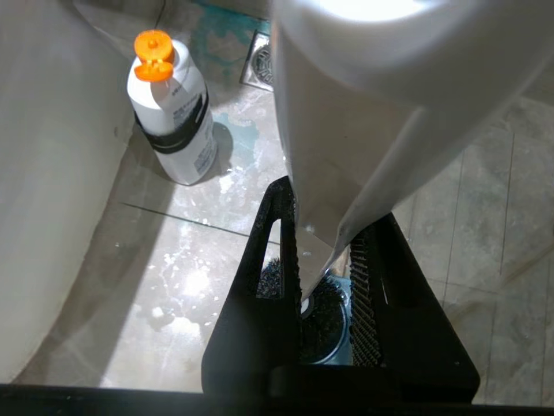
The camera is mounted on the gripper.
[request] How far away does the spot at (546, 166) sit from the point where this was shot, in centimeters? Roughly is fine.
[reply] 61
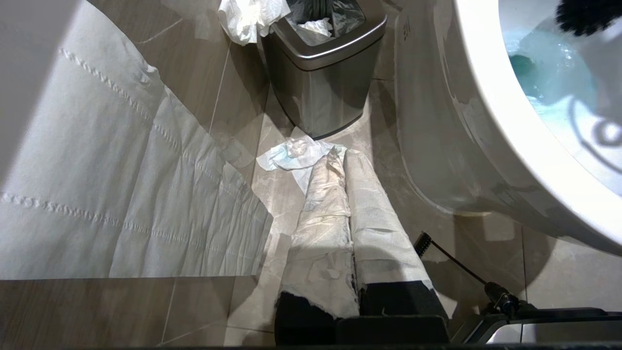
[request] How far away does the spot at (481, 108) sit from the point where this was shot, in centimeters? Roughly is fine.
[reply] 33
